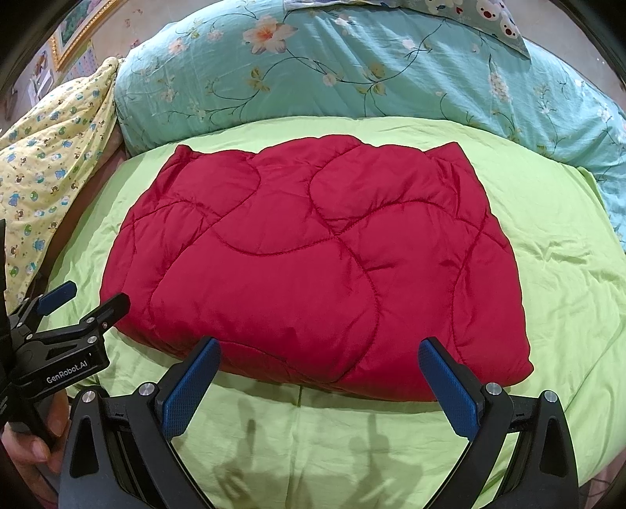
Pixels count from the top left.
i need the depth for the red garment at (313, 259)
a) 73 mm b) 188 mm c) 117 mm d) 303 mm
b
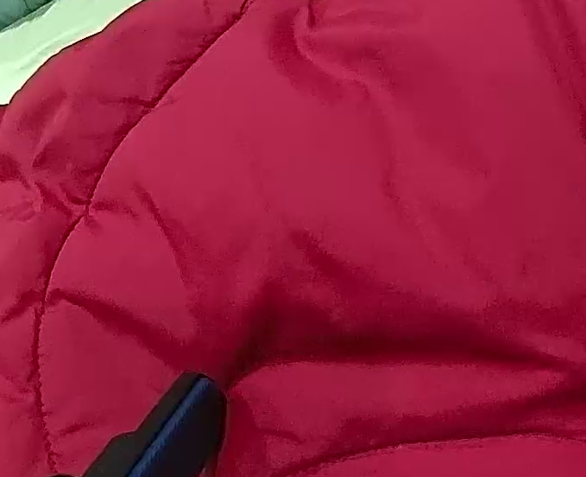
i need the depth for the spot at pixel (479, 19)
a) 106 mm b) 196 mm
a
